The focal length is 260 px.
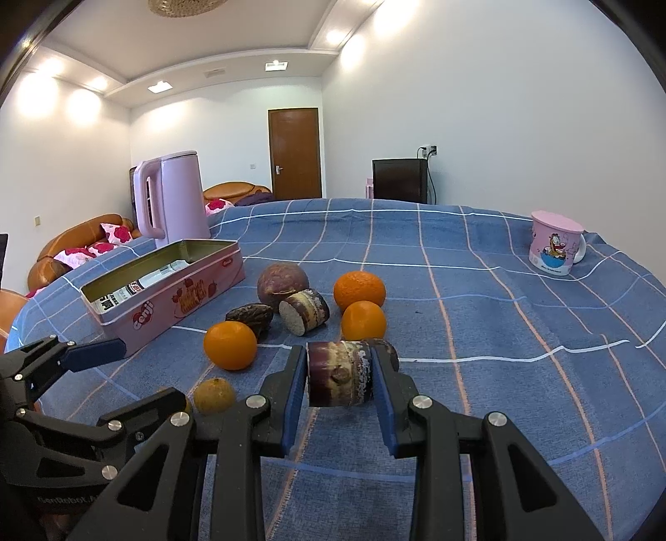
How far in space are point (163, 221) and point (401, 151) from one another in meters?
1.989

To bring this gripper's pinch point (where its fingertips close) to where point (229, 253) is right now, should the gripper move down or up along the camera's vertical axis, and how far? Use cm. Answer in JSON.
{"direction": "up", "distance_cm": 7.6}

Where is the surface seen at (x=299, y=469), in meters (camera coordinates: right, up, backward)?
(-0.018, -0.090, -0.102)

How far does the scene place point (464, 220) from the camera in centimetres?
41.8

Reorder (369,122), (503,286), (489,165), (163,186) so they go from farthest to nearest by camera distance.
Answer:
(369,122) → (489,165) → (163,186) → (503,286)

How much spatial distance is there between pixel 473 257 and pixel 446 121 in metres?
1.463

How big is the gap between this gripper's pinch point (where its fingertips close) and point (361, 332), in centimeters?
4.9

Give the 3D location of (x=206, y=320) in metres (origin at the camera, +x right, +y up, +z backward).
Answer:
(-0.128, -0.033, -0.229)

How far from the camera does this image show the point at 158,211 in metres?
0.421

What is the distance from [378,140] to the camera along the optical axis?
7.271ft

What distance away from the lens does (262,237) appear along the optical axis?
487 mm

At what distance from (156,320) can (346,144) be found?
11.185 feet

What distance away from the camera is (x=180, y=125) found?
10.193 feet

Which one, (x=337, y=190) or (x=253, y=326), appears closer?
(x=253, y=326)

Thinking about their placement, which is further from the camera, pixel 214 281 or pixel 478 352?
pixel 214 281

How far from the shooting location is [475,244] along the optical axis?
40.2 centimetres

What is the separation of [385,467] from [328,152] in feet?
14.422

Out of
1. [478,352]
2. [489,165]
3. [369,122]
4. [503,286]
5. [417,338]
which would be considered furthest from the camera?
[369,122]

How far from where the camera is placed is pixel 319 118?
3.834 metres

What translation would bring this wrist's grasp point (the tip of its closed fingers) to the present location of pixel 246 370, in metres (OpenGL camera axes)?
(-0.065, -0.024, -0.039)

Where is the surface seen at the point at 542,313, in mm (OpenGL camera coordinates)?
(219, -29, -204)

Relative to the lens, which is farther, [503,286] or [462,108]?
[462,108]

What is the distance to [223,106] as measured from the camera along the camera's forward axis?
127.28 inches

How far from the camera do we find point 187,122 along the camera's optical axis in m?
3.131

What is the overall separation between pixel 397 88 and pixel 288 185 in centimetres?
284.5

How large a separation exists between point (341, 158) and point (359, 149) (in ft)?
2.336

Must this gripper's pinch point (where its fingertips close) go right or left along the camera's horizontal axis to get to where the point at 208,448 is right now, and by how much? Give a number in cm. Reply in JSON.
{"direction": "left", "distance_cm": 4.2}
